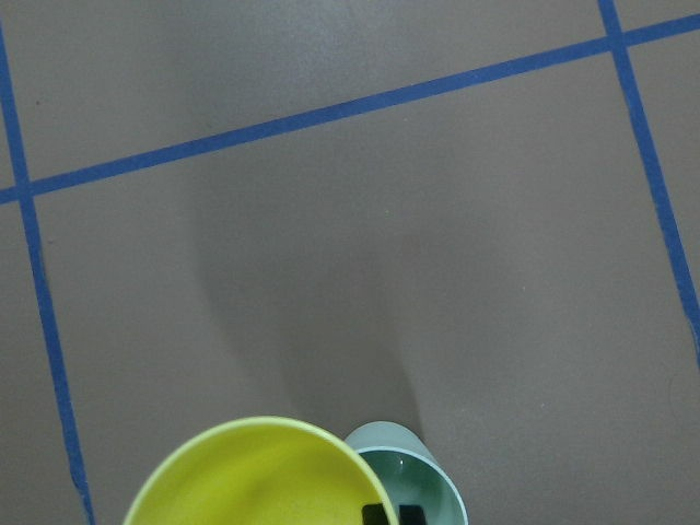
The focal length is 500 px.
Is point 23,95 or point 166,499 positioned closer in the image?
point 166,499

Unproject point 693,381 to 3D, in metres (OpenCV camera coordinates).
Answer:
(0.214, 0.075, 0.313)

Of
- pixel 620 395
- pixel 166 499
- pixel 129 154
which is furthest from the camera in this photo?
pixel 129 154

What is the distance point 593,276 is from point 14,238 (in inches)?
15.02

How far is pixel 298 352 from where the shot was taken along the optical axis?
32.6 centimetres

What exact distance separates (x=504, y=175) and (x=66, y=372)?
0.315 meters

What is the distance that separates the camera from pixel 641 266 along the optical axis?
31.9 centimetres

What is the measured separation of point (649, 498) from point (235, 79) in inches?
14.81

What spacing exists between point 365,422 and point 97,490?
180 millimetres

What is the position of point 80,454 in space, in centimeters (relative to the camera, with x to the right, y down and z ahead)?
(-17.7, 12.7, 32.9)

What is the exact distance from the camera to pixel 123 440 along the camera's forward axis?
0.329m

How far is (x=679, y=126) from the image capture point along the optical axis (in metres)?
0.322

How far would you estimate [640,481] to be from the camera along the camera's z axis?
311 millimetres

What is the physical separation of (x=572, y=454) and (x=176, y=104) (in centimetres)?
34.2

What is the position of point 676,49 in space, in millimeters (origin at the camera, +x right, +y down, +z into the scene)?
(211, -137, 325)

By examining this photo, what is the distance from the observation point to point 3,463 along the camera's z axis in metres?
0.331

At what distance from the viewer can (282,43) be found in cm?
33.8

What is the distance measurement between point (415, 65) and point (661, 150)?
0.548 ft

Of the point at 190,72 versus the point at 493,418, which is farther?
the point at 190,72

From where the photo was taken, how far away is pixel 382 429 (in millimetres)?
291

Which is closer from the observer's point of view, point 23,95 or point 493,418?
point 493,418

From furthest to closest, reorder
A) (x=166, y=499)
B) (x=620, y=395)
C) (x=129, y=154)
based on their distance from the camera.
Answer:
(x=129, y=154) → (x=620, y=395) → (x=166, y=499)

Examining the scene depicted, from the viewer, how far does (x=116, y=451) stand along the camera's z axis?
328mm
